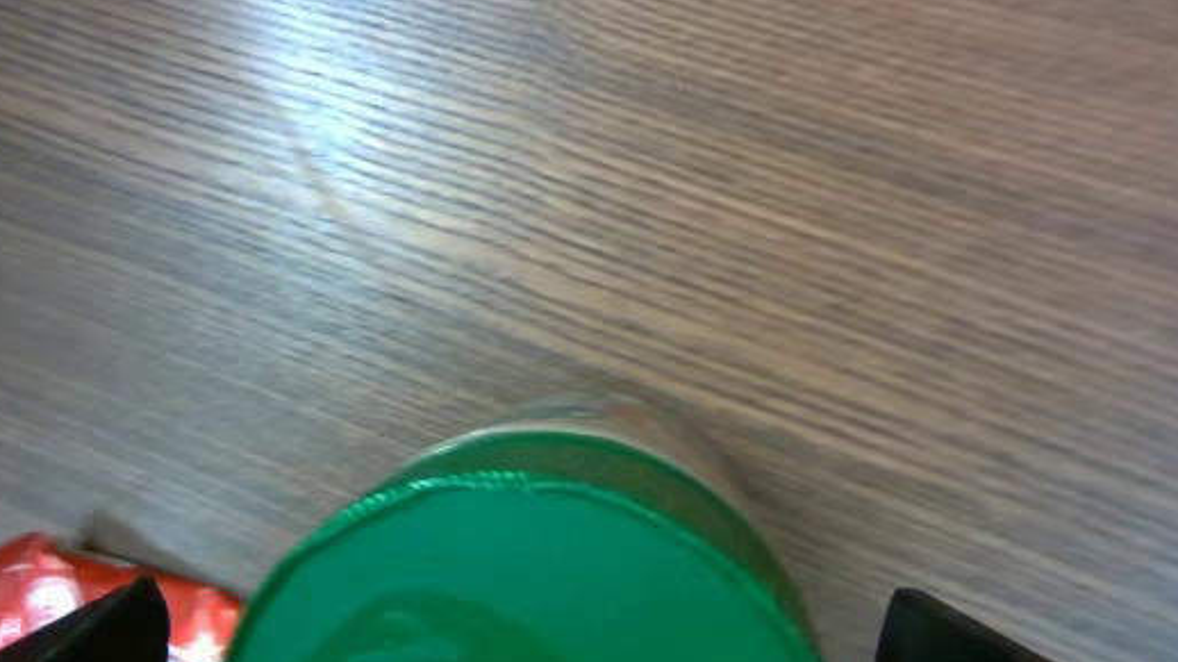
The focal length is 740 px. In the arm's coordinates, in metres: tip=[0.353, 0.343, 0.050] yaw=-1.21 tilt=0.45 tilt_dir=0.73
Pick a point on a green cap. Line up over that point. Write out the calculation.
Green cap: at (501, 619)
Going straight down, the gripper lands at: (521, 623)
Offset right in the picture ≈ 0.001 m
Offset up in the picture ≈ 0.009 m
Picture right, in the arm's axes = (cos(yaw), sin(yaw)) = (cos(-1.21), sin(-1.21)) = (0.353, -0.936)
Picture up, in the arm's axes = (-sin(yaw), cos(yaw)) = (0.936, 0.353)
Move = offset right × picture right + offset up × picture up = 0.001 × (0.353, -0.936) + 0.009 × (0.936, 0.353) = (0.009, 0.002) m
Target = tip + move = (0.353, 0.343) + (0.009, 0.002) = (0.362, 0.345) m
Length of the move = √(0.009² + 0.002²) = 0.009 m
Lined up before the move (within 0.02 m)? 0.009 < 0.02, so yes
